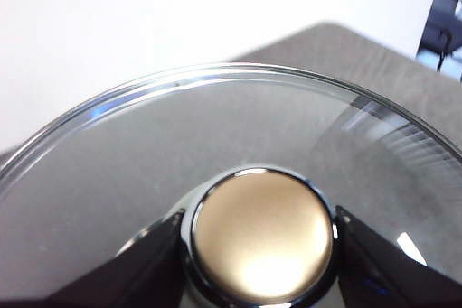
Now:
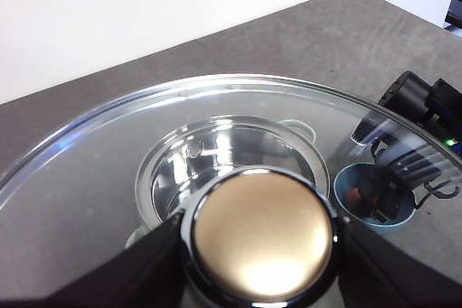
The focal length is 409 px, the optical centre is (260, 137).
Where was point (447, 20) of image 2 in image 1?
[420, 47]
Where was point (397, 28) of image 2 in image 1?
[381, 67]
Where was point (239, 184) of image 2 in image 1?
moved
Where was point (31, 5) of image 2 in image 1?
out of view
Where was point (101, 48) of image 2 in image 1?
[50, 104]
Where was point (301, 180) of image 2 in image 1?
moved
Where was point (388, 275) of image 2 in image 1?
on the gripper
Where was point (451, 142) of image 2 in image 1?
out of view
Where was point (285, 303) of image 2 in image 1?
moved
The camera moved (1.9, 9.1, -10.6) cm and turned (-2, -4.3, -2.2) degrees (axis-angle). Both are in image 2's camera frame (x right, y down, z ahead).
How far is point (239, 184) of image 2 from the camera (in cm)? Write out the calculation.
In image 1: it moved, so can't triangulate
Depth ≈ 11.5 cm
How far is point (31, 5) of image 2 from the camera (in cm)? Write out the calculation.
In image 1: out of view, so can't triangulate
Depth ≈ 74.3 cm
